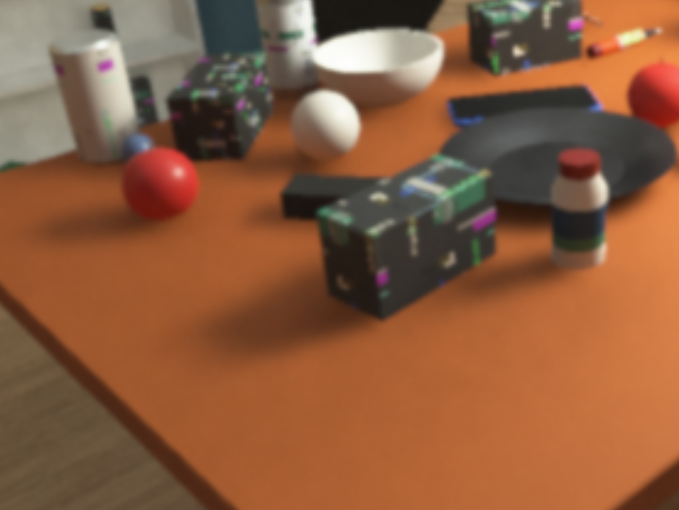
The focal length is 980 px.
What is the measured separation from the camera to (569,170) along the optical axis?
0.724m

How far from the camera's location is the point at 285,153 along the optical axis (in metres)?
1.024

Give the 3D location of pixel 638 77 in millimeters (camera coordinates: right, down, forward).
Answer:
(297, -177, 961)

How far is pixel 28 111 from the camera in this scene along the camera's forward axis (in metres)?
2.840

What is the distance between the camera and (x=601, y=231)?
74.6 cm

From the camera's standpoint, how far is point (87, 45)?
99.1 centimetres

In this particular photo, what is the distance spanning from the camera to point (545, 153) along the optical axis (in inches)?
37.20

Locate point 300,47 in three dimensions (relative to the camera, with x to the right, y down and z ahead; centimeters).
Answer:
(-4.2, -23.3, 113.1)

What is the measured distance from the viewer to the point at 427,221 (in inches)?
28.43

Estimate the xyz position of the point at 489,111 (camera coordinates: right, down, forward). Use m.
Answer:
(0.159, -0.153, 1.044)

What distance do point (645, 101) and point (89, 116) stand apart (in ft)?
1.807

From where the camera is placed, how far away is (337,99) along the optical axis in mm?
965

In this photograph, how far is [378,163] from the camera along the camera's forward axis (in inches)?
38.46
